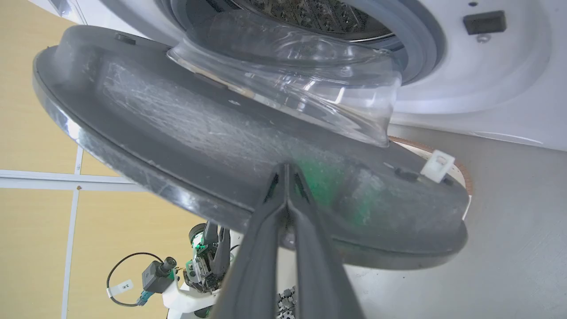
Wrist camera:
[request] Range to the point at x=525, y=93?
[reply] about 190 millimeters
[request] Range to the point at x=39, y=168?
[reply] about 743 millimeters
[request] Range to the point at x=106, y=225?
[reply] about 868 millimeters
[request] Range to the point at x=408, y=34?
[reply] about 179 millimeters
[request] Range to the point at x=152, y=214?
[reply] about 951 millimeters
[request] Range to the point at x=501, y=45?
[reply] about 156 millimeters
